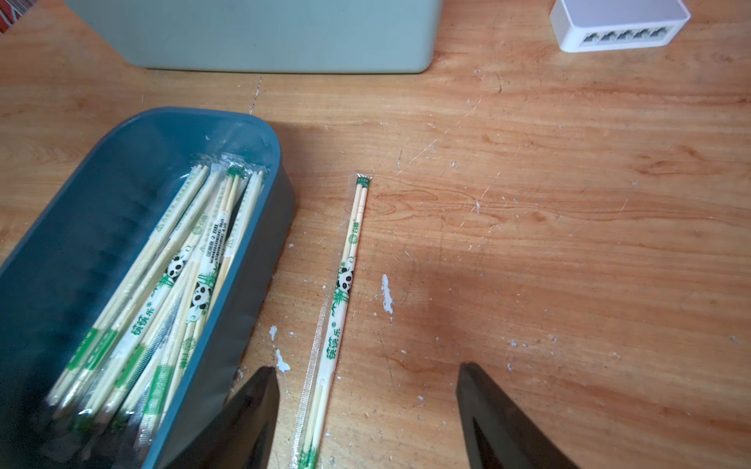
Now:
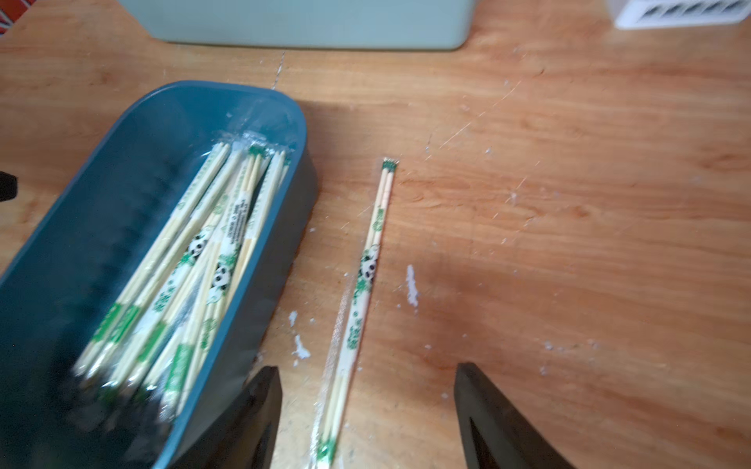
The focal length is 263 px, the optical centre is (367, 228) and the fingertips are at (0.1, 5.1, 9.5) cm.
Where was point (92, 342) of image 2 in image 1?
[67, 370]
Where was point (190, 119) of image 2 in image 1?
[168, 143]
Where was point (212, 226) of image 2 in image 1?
[192, 246]
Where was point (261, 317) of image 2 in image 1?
[241, 334]
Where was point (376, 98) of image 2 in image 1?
[350, 119]
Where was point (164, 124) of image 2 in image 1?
[142, 149]
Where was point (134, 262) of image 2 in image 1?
[111, 285]
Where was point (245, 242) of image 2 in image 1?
[224, 260]
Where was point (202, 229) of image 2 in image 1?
[182, 249]
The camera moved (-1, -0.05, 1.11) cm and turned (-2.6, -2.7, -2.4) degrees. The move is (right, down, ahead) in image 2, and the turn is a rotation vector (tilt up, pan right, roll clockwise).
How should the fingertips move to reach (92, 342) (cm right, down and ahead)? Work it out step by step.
Same point in image 1: (67, 370)
Lens distortion: small
Without the rotation = (67, 370) rotated by (2.6, 2.7, 2.4) degrees = (95, 337)
Disparity in y = 337 − 342 = -5 px, too small to triangulate
Depth ≈ 19.8 cm
Right of the camera ≈ -20.8 cm
Down from the camera ≈ 8.1 cm
Offset = (right, down, depth) − fingertips = (-20.8, 8.1, 19.8) − (0.1, 5.1, 9.5) = (-20.9, 3.0, 10.3) cm
Between the fingers? no
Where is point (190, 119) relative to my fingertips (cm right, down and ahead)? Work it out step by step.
Same point in image 1: (168, 143)
Lens distortion: small
Without the rotation = (168, 143) rotated by (2.6, 2.7, 2.4) degrees = (188, 125)
Disparity in y = 125 − 119 = 6 px, too small to triangulate
Depth ≈ 23.7 cm
Right of the camera ≈ -16.0 cm
Down from the camera ≈ -9.2 cm
Offset = (right, down, depth) − fingertips = (-16.0, -9.2, 23.7) − (0.1, 5.1, 9.5) = (-16.1, -14.3, 14.2) cm
Between the fingers? no
